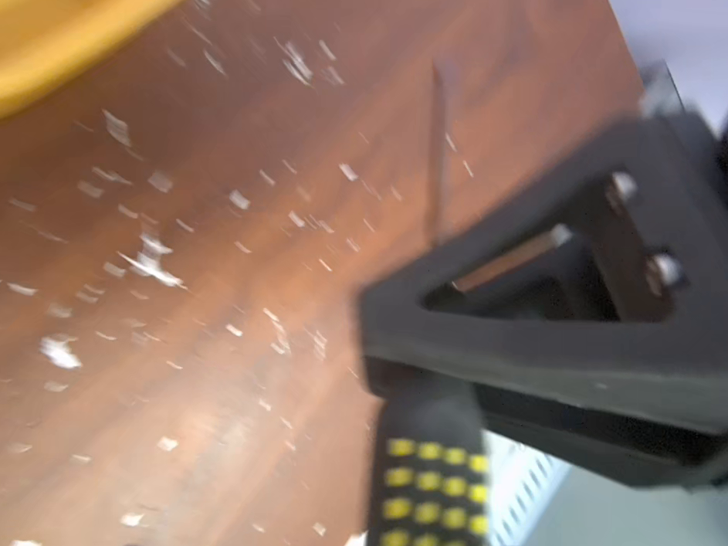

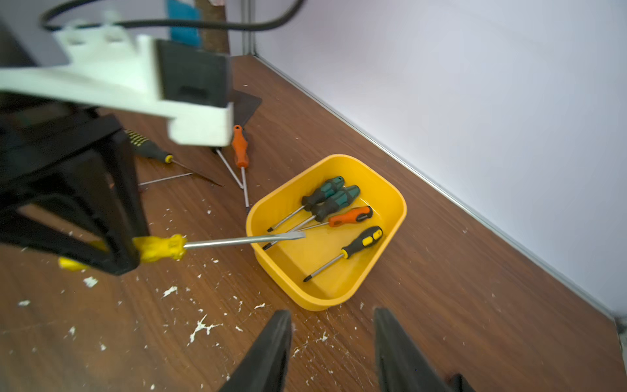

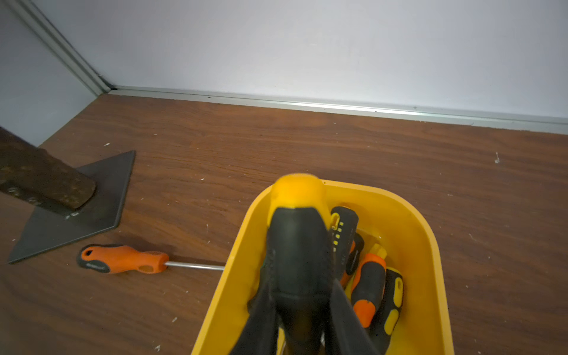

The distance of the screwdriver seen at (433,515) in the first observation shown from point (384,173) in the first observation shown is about 279 millimetres.
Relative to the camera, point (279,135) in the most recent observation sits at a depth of 355 millimetres.
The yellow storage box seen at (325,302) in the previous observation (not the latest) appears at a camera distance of 245 millimetres.
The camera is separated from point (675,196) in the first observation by 121 millimetres.
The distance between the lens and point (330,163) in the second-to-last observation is 413 millimetres.
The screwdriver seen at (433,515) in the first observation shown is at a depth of 100 millimetres.
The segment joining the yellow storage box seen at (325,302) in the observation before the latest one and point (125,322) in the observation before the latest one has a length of 228 millimetres.
